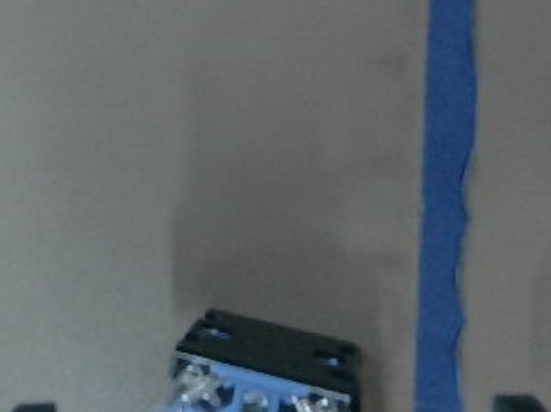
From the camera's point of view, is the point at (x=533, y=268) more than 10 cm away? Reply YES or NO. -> YES
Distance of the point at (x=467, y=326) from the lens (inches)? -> ~6.7 in
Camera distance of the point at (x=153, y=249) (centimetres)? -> ~17.7 cm
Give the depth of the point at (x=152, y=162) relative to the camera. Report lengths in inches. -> ~6.8 in
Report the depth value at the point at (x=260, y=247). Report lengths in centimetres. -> ~17.4 cm
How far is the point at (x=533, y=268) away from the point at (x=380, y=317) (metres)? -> ~0.031 m
